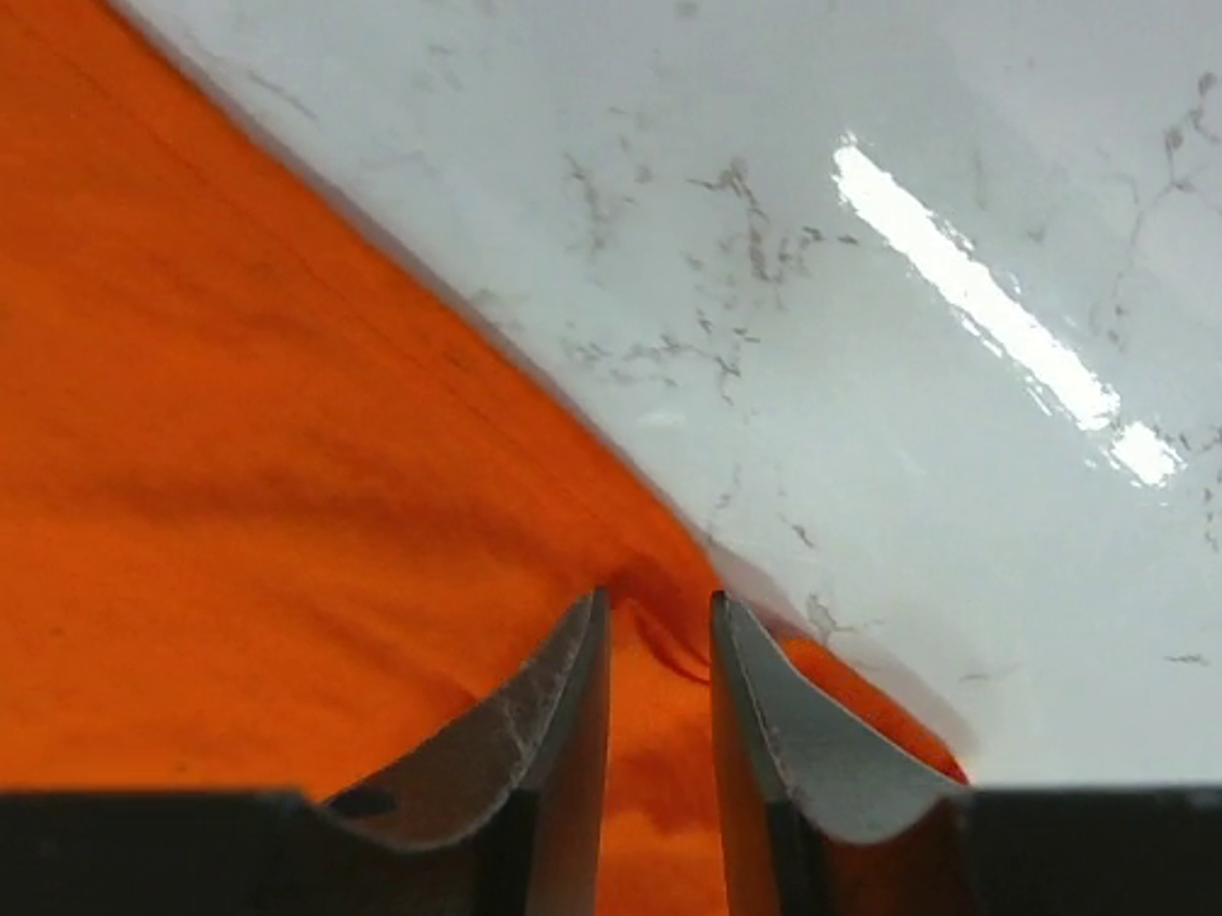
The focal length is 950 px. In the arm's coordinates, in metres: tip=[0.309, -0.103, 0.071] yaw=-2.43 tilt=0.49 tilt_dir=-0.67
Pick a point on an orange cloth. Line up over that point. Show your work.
Orange cloth: at (239, 518)
Spot straight below the gripper: (686, 476)
Error right in the picture ≈ -0.103 m
Error up in the picture ≈ -0.012 m
Picture right, in the arm's axes = (cos(yaw), sin(yaw)) = (cos(-2.43), sin(-2.43)) = (-0.757, -0.653)
Picture up, in the arm's axes = (-sin(yaw), cos(yaw)) = (0.653, -0.757)
Move = error right × picture right + error up × picture up = -0.103 × (-0.757, -0.653) + (-0.012) × (0.653, -0.757) = (0.070, 0.076) m
New position = tip + move = (0.309, -0.103) + (0.070, 0.076) = (0.379, -0.027) m
Distance to move = √(0.070² + 0.076²) = 0.103 m
Lined up before the move (within 0.02 m)? 0.103 ≥ 0.02, so no
